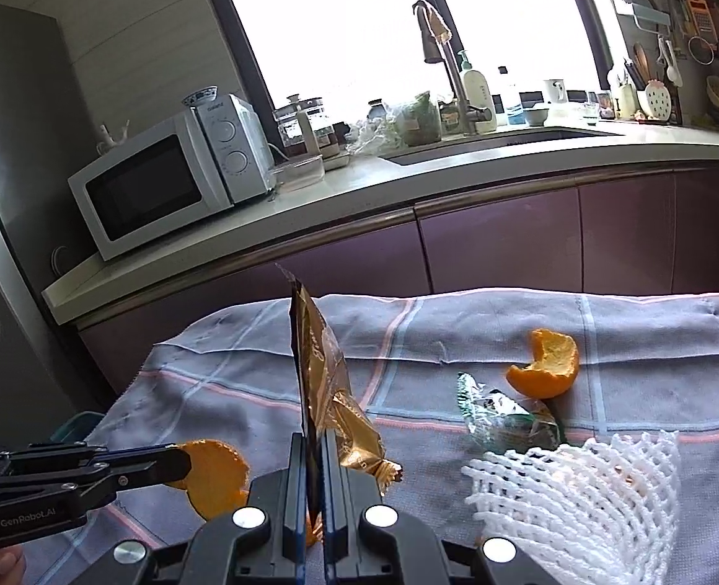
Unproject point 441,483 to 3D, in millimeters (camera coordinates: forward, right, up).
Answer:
(196, 50, -107)

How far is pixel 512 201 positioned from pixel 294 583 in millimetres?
685

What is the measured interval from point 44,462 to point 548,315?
0.372 m

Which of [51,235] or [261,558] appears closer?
[261,558]

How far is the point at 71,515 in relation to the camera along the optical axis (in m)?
0.099

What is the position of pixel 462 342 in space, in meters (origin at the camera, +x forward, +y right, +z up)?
(0.298, 0.084, -0.038)

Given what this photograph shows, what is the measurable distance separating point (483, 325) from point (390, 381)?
9.3 cm

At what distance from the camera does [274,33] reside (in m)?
1.058

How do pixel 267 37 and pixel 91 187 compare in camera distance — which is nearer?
pixel 91 187

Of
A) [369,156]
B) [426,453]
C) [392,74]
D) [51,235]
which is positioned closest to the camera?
[426,453]

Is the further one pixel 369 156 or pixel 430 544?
pixel 369 156

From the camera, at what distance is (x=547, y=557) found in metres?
0.105

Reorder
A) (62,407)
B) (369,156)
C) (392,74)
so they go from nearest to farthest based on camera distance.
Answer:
(62,407) < (369,156) < (392,74)

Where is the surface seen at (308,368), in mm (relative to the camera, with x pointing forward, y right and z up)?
(125, -17, -25)

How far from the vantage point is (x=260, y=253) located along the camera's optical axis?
2.077ft

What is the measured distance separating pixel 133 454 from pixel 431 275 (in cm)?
59.2

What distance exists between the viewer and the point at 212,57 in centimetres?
95.6

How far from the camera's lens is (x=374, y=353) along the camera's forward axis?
1.042ft

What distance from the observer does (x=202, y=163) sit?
0.722 metres

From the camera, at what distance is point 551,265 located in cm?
69.4

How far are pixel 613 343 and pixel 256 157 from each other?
29.66 inches

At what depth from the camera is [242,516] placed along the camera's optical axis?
70 millimetres

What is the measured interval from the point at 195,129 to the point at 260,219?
299mm
